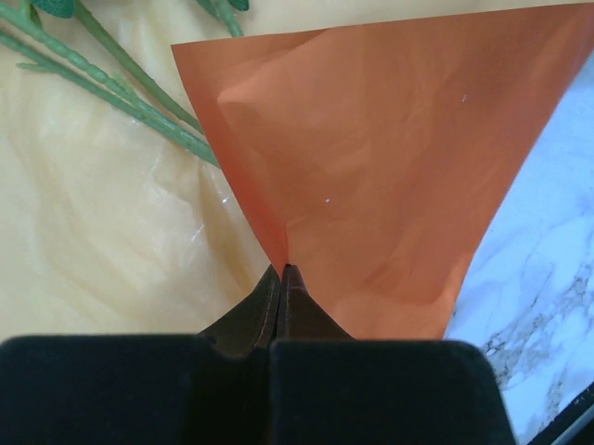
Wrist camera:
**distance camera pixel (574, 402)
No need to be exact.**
Pixel (574, 402) sits about 10 in away.

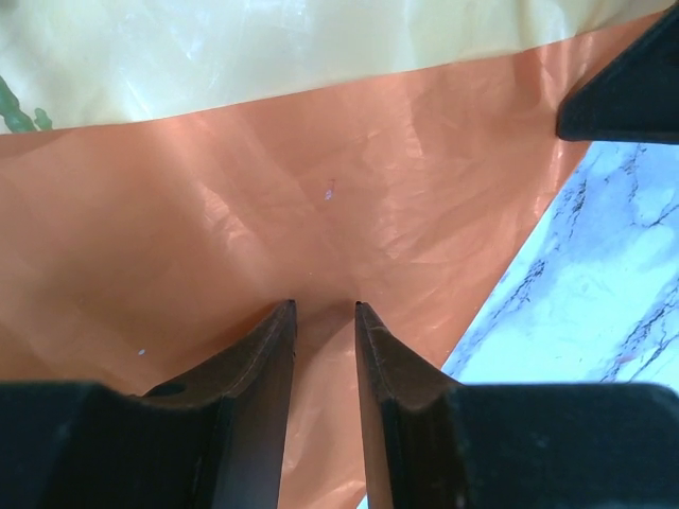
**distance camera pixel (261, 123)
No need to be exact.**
Pixel (261, 123) sits about 5 in away.

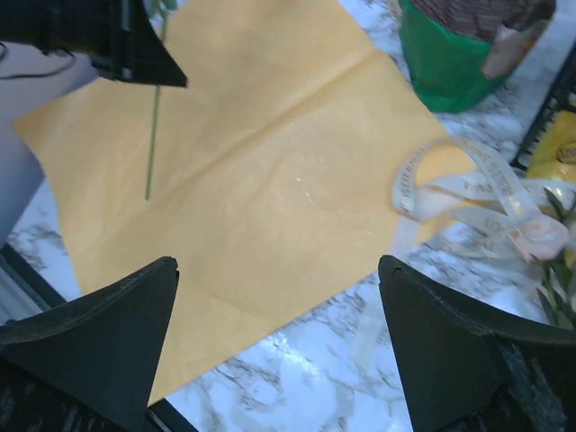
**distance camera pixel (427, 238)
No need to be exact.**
Pixel (427, 238) sits about 16 in away.

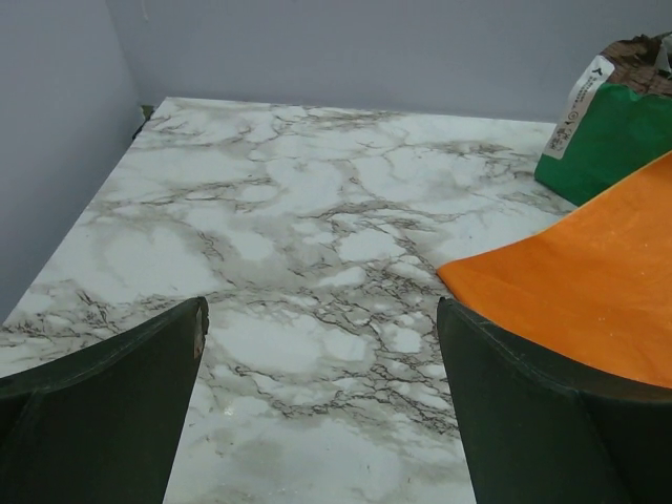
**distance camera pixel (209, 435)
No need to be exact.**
Pixel (209, 435) sits about 10 in away.

